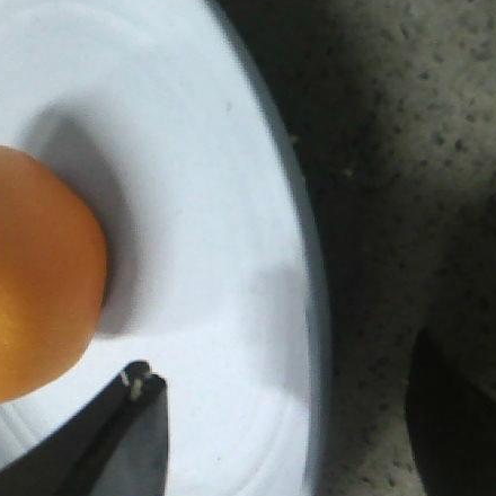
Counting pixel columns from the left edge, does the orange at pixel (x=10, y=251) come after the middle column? No
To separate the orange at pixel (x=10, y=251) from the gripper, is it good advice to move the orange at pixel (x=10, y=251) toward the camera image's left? Yes
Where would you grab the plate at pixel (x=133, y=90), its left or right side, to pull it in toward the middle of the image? Right
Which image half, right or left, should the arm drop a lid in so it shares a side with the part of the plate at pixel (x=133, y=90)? Left
